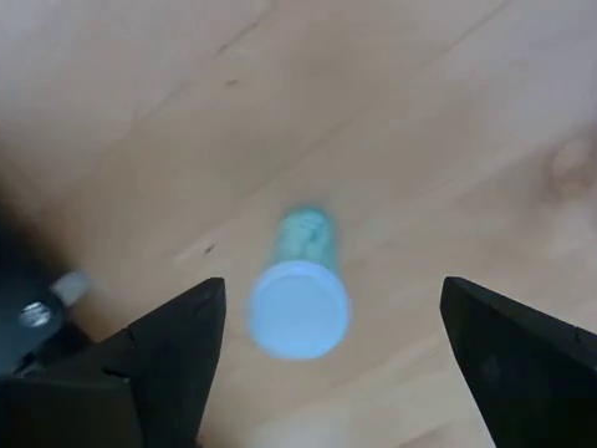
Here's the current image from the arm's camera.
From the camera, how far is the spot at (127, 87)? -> about 5.8 inches
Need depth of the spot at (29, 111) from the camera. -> about 6.0 inches
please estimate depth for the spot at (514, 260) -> about 6.4 inches
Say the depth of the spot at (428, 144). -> about 5.9 inches
